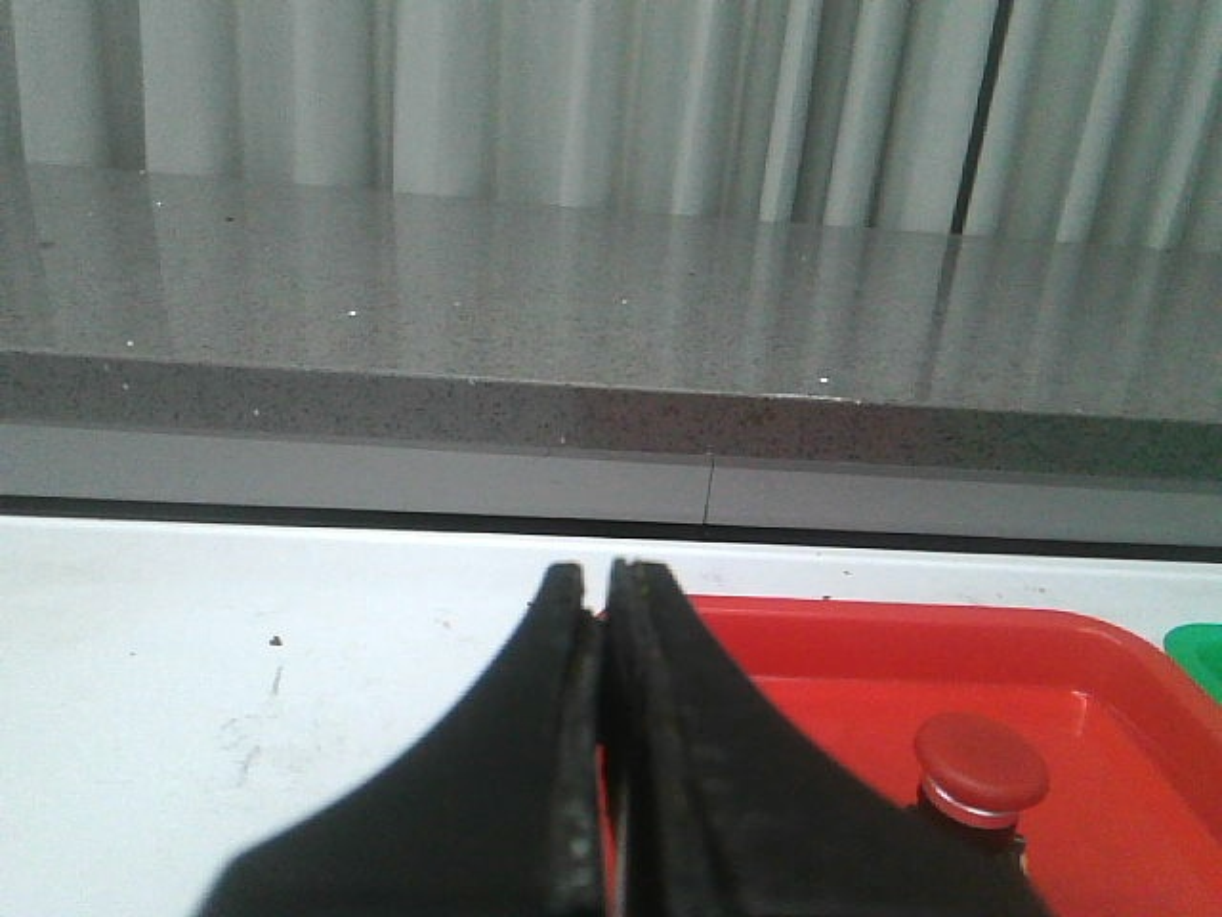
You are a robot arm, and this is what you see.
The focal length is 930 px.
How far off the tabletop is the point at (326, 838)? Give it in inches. Approx. 8.5 inches.
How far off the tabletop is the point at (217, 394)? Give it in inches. Approx. 3.1 inches.
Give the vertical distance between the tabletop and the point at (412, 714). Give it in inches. Approx. 0.0 inches.
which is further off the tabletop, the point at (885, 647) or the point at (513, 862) The point at (513, 862).
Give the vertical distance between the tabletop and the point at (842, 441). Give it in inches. Approx. 2.8 inches.
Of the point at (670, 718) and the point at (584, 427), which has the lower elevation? The point at (584, 427).
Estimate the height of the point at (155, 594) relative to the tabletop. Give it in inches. Approx. 0.0 inches.
